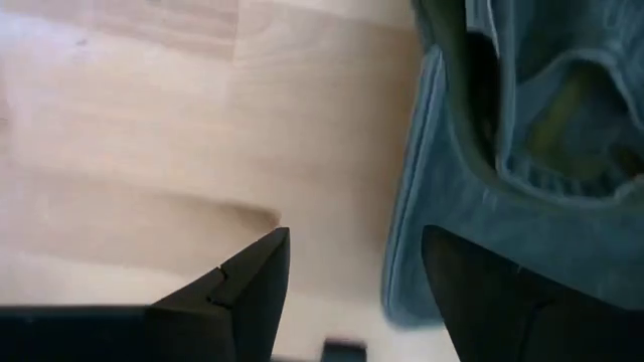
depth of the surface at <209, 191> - 17 centimetres
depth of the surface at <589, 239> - 18 centimetres
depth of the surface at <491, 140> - 16 centimetres
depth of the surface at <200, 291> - 6 centimetres
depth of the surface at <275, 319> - 9 centimetres
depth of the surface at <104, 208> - 17 centimetres
